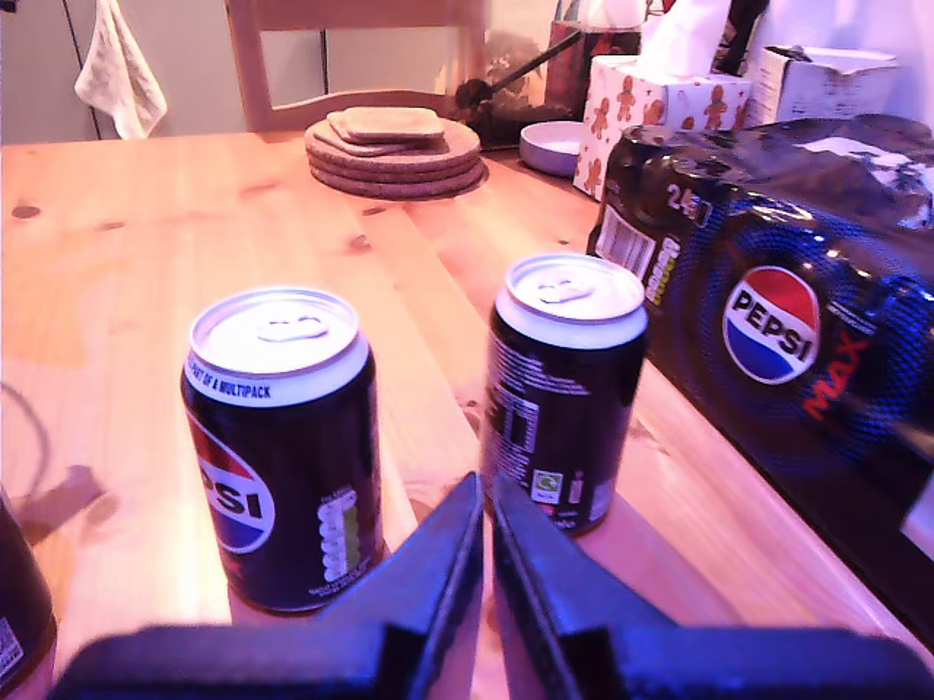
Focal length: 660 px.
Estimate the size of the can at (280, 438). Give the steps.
True span: about 12.5 cm
Edge pixels: (273, 288), (290, 611)
Span in the image = sqrt((290 - 273)^2 + (611 - 288)^2) = 323 px
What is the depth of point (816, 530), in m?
0.31
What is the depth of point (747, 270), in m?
0.34
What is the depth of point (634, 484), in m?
0.33
